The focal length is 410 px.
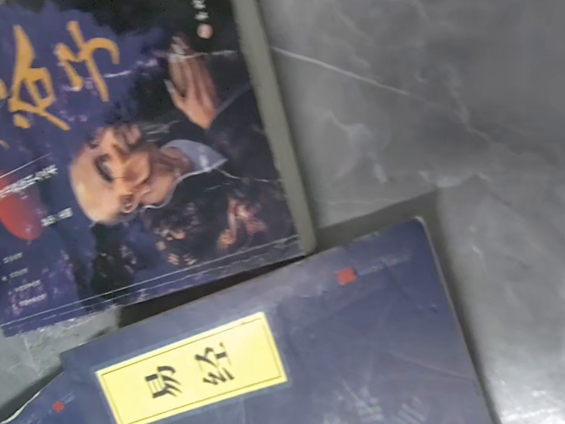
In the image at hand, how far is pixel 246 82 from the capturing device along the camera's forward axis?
0.560 feet

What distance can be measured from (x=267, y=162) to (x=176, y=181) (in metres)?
0.050

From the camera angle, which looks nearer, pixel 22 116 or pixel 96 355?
pixel 96 355

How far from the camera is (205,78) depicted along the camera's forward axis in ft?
0.595

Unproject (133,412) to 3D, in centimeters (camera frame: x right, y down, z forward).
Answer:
(-6.8, 9.0, 21.0)

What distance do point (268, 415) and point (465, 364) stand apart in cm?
8.8

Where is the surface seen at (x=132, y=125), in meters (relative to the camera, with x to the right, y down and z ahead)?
(-0.067, -0.037, 0.207)

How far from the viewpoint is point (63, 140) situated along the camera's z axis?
0.229 meters

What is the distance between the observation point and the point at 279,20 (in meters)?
0.182

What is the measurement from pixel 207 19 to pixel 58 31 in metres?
0.085

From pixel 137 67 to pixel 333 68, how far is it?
0.090 m

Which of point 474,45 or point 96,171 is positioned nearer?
point 474,45

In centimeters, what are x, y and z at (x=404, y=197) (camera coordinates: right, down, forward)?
(5.0, -0.5, 15.8)

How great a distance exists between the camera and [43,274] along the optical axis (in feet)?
0.833

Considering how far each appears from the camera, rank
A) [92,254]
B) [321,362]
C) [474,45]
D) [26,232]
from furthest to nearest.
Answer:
1. [26,232]
2. [92,254]
3. [321,362]
4. [474,45]

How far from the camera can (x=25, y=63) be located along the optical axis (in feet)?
0.754

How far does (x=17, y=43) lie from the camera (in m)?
0.229

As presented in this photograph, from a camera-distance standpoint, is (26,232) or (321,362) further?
(26,232)

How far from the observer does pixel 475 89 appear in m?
0.142

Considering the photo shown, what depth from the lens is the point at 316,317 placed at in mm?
168

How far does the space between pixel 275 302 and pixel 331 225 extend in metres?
0.038

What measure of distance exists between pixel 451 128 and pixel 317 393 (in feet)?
0.376

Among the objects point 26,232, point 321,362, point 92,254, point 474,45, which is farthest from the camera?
point 26,232
